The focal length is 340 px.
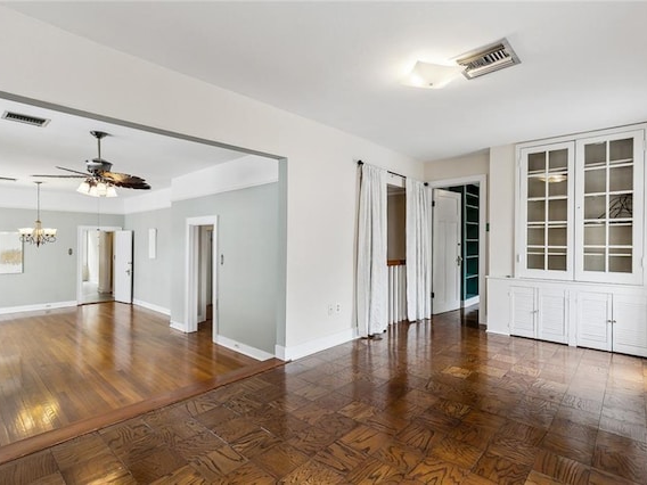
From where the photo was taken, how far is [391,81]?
9.44 ft

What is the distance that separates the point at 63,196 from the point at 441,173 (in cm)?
911

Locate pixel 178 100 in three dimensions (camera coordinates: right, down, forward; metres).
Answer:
(-1.17, -1.15, 2.76)

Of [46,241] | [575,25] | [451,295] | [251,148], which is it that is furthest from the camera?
[46,241]

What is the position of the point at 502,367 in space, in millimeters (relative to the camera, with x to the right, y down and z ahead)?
(1864, 1293, 3414)

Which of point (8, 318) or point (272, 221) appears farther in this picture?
point (8, 318)

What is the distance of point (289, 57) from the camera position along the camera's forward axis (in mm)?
2529

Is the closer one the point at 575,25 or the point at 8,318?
the point at 575,25

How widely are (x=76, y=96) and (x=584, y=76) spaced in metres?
3.85

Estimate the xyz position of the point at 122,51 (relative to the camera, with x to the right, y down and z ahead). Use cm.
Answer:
(-144, -137, 245)

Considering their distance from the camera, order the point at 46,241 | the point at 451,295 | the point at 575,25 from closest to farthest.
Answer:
1. the point at 575,25
2. the point at 451,295
3. the point at 46,241

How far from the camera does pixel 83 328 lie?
6541 mm

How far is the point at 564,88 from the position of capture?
9.62ft

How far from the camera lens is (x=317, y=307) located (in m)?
4.00

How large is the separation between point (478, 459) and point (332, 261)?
102 inches

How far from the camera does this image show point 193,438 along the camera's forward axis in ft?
7.31

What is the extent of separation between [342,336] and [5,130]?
4745mm

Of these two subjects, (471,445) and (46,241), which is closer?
(471,445)

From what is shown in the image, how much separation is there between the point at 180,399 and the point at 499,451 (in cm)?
236

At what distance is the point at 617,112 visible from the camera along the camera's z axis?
3.46 meters

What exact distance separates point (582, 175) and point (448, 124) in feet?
6.20

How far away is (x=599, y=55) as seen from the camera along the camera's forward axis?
2397mm

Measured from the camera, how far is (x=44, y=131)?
4.08 meters
